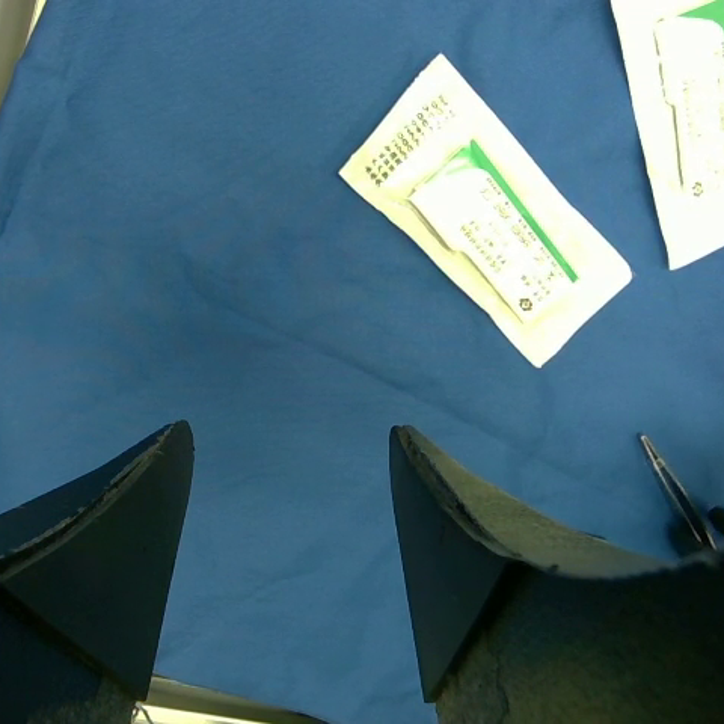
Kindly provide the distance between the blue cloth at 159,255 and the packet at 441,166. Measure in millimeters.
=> 120 mm
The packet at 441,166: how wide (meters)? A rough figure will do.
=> 0.06 m
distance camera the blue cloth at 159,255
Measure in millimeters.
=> 239 mm
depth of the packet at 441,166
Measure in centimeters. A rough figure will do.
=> 24 cm
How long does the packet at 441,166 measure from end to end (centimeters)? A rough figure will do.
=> 13 cm
